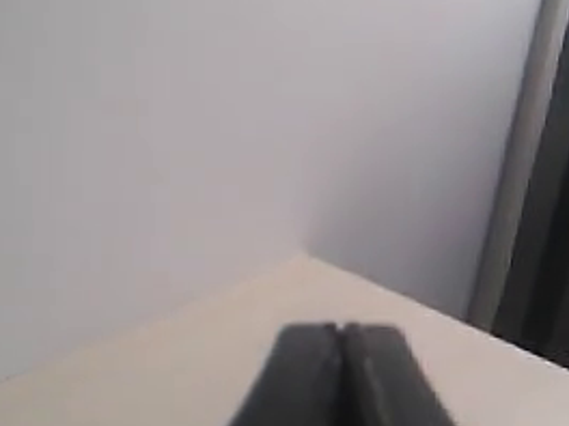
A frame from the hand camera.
[request] What's the depth to the point at (102, 386) in metres? Roughly is fine. Tell me briefly.
[reply] The camera is 0.9 m from the point at (102, 386).
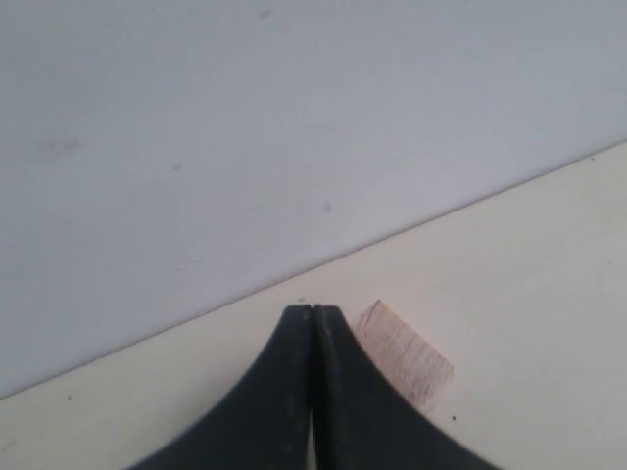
[request] What's the depth to the point at (317, 386) in metres? Roughly is fine. Tell me briefly.
[reply] The camera is 0.1 m from the point at (317, 386).
